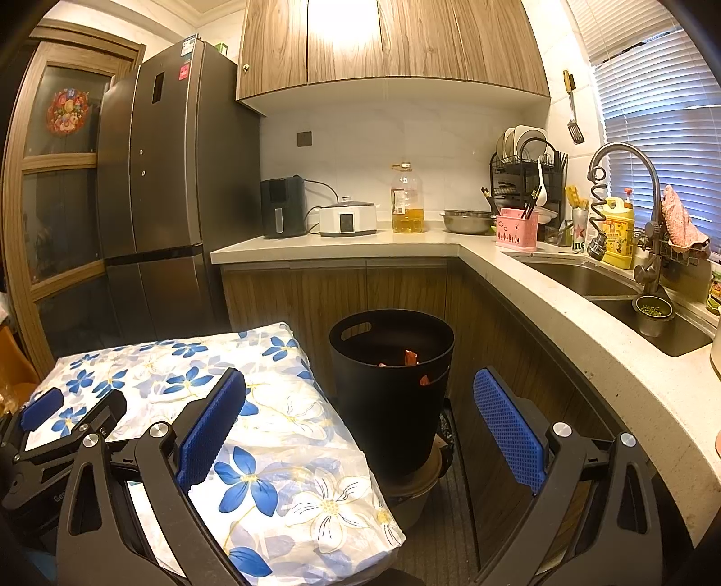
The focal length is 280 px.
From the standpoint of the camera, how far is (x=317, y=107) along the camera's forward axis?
1325mm

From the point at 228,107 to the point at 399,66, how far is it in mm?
819

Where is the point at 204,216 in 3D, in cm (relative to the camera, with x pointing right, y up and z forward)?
(-63.3, 32.2, 98.9)

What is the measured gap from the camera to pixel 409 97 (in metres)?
1.199

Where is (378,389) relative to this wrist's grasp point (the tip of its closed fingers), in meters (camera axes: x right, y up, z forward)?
(0.028, -0.104, 0.271)

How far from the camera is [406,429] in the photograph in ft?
1.436

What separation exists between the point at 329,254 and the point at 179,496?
0.981m

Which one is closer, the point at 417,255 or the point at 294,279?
the point at 417,255

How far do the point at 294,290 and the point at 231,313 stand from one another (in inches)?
13.13

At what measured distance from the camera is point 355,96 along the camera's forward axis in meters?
1.190

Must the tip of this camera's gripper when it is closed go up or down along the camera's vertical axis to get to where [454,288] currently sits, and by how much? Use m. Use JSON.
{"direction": "up", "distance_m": 0.060}

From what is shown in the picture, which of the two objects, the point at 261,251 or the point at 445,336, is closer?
the point at 445,336

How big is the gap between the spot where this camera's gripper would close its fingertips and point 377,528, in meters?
0.229

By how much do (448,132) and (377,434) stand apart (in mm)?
1508

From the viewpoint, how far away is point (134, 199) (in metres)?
0.871

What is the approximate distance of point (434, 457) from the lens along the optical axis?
57.4 centimetres

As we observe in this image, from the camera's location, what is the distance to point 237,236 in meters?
1.259

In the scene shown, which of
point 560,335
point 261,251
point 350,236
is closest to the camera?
point 560,335

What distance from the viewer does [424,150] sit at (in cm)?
135.5

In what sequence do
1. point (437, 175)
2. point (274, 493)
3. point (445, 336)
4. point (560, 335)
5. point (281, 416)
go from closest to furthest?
point (274, 493) < point (560, 335) < point (281, 416) < point (445, 336) < point (437, 175)

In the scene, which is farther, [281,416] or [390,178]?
[390,178]

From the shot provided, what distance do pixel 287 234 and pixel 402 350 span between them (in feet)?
3.032

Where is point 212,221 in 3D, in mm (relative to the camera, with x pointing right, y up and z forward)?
(-627, 315, 1053)

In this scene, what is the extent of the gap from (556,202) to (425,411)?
1.152 meters

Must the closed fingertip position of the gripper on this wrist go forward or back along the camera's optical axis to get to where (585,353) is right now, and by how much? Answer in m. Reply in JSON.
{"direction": "forward", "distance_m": 0.120}

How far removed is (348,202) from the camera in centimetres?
128.7

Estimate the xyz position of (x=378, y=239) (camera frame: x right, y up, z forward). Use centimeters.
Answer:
(7.7, 22.2, 109.3)
